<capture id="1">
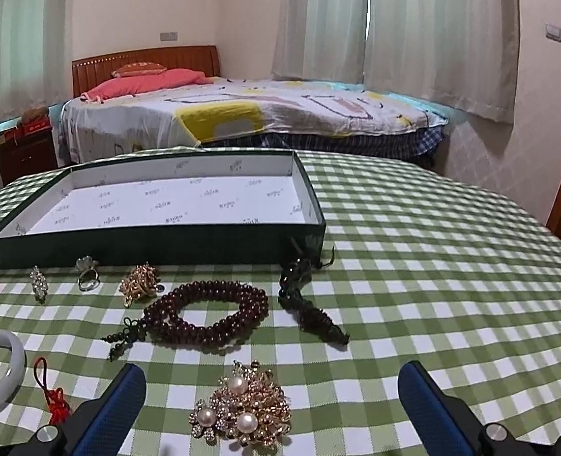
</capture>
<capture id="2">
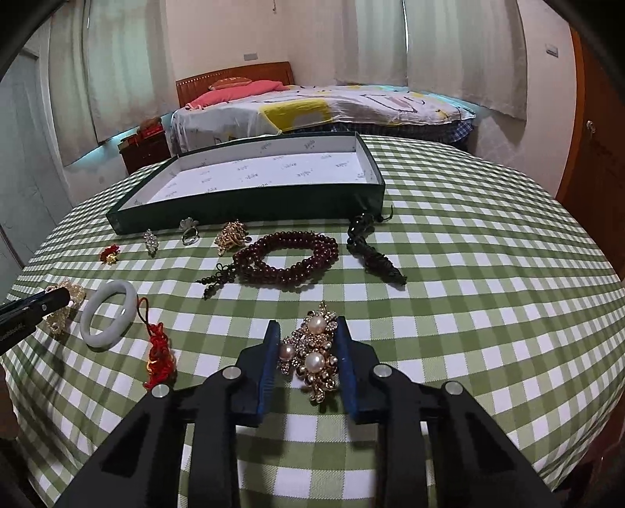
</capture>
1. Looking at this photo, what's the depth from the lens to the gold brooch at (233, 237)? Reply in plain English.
About 19.6 centimeters from the camera.
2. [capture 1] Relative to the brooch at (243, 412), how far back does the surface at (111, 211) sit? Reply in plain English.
Depth difference is 20.0 centimeters.
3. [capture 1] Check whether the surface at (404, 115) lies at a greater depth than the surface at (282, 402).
Yes
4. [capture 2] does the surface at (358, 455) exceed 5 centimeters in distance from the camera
Yes
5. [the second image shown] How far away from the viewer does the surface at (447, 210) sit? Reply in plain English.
Roughly 21.9 centimeters from the viewpoint.
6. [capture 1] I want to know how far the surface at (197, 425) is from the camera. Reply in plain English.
I'd say 12.0 centimeters.
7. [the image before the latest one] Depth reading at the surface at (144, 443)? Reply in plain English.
10.8 centimeters from the camera.
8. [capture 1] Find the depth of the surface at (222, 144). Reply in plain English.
Its depth is about 68.9 centimeters.
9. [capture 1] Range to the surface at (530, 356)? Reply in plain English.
Maybe 15.7 centimeters.
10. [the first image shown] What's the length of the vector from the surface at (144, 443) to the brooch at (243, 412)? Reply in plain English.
About 5.1 centimeters.
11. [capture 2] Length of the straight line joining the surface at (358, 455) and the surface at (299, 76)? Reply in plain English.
Estimated: 312.4 centimeters.
